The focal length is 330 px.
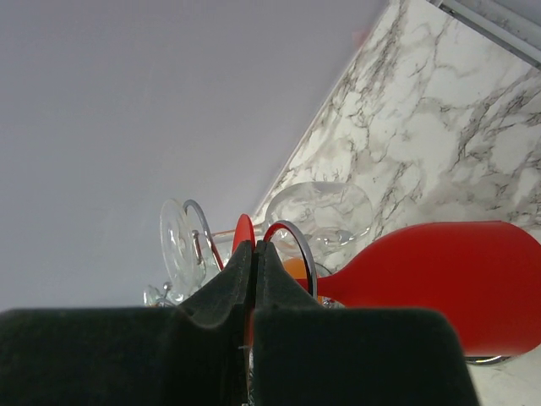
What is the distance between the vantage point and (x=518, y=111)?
357mm

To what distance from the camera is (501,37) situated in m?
0.38

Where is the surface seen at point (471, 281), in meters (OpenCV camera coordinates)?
(0.104, 0.040, 0.172)

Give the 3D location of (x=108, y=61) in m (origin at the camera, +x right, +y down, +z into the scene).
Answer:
(-0.199, -0.175, 0.398)

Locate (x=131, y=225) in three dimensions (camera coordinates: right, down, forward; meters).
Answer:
(-0.275, 0.039, 0.642)

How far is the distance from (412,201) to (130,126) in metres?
0.41

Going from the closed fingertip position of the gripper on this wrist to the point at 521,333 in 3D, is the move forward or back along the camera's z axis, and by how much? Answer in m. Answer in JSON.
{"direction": "forward", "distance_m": 0.025}

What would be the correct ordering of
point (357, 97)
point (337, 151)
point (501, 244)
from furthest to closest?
point (337, 151) > point (357, 97) > point (501, 244)

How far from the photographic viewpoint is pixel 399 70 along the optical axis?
471 millimetres

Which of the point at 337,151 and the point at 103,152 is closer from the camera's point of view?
the point at 103,152

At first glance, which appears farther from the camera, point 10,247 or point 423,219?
point 10,247

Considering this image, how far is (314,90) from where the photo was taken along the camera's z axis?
1.873 feet

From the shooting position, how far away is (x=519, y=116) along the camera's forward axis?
357 millimetres

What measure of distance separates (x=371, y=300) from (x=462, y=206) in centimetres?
30.0

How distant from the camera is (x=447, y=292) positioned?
16.9 centimetres

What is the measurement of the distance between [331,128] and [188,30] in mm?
278

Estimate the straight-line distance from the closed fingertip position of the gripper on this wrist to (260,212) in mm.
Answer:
603

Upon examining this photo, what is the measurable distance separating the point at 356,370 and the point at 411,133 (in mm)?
480

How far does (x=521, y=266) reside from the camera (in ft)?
0.58

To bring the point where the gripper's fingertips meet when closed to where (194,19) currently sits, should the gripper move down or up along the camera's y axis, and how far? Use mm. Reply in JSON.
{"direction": "up", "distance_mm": 247}

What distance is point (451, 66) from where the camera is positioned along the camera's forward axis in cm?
41.2

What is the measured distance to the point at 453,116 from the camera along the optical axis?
411mm

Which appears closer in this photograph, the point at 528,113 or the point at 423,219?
the point at 528,113

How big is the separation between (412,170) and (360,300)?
13.17 inches

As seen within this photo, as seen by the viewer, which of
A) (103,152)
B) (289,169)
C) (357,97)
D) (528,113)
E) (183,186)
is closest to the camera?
(528,113)

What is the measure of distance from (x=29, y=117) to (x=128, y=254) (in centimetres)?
36.6

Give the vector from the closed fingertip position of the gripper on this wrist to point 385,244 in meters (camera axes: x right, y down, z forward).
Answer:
(0.070, 0.003, 0.040)
